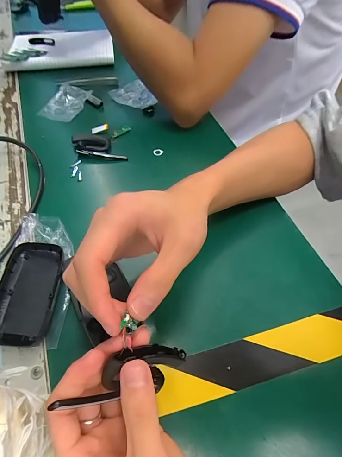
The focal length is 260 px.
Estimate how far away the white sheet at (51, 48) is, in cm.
53.2
